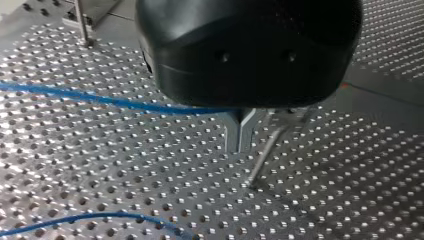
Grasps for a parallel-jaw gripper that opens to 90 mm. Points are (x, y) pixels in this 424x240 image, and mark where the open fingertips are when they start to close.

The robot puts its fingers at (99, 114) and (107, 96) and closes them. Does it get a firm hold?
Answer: Yes

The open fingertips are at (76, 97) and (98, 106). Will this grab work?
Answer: No

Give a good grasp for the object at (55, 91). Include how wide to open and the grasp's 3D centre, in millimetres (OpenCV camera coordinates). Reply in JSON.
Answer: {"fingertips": [[82, 111], [91, 93]], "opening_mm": 30, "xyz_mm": [-157, -30, 376]}

